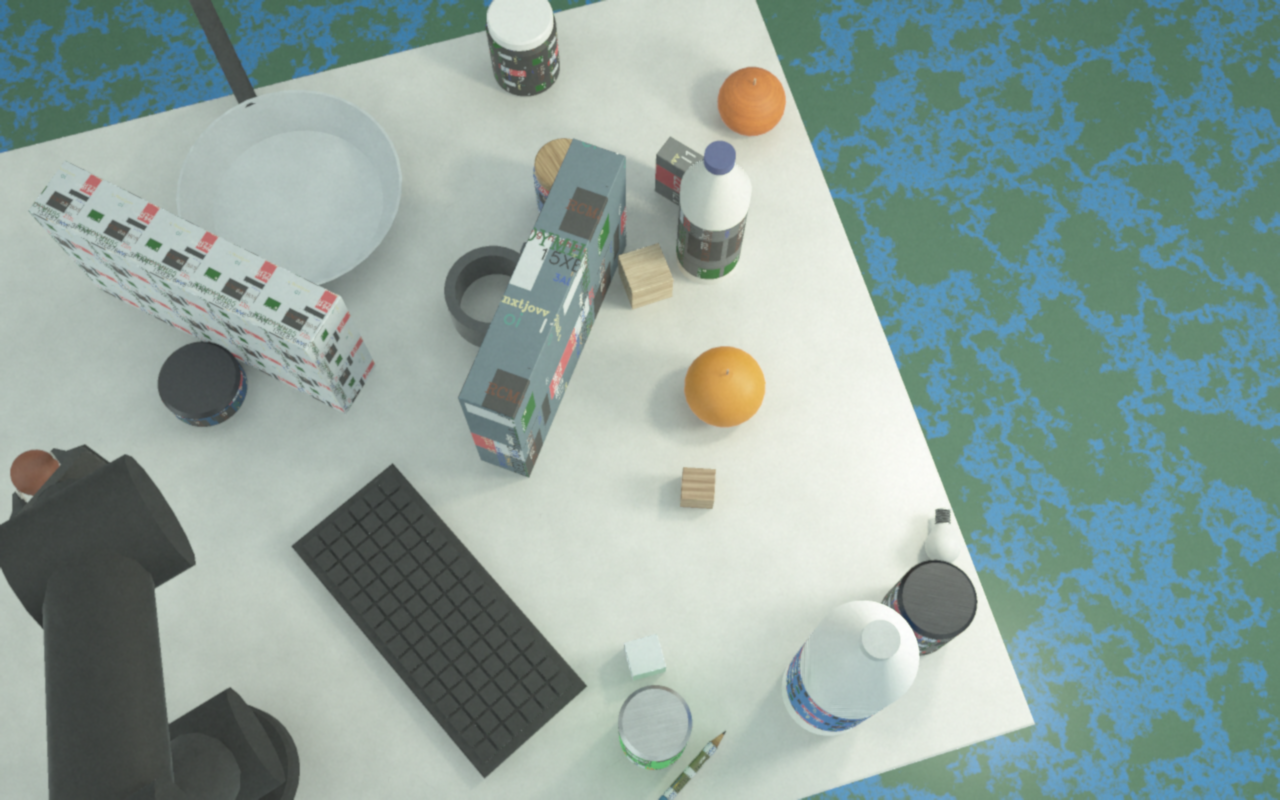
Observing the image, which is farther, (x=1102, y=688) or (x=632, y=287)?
(x=1102, y=688)

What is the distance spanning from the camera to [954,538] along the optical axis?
1351 millimetres

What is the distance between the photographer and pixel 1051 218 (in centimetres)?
223.0

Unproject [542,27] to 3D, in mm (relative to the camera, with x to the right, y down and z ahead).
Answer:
(-104, -396, 1455)

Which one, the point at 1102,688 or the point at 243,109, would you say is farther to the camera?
the point at 1102,688

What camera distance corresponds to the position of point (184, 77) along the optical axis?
230.8cm

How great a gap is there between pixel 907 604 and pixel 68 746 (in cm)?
71.7

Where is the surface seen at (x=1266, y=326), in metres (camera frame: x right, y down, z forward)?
(0.995, -0.117, 2.171)

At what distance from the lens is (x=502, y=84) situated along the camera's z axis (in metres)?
1.535

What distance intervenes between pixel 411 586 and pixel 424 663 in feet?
0.254

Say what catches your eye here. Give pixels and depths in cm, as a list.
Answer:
- box [207, 286]: 126.9 cm
- bottle [850, 668]: 107.5 cm

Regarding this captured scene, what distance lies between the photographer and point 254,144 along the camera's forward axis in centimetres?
152.2

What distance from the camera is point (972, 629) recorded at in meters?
1.355

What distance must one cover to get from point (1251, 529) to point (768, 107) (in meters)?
1.105

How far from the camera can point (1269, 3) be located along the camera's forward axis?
2367mm

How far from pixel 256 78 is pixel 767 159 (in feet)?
3.760

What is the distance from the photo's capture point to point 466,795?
1.301 meters

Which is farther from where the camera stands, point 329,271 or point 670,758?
point 329,271
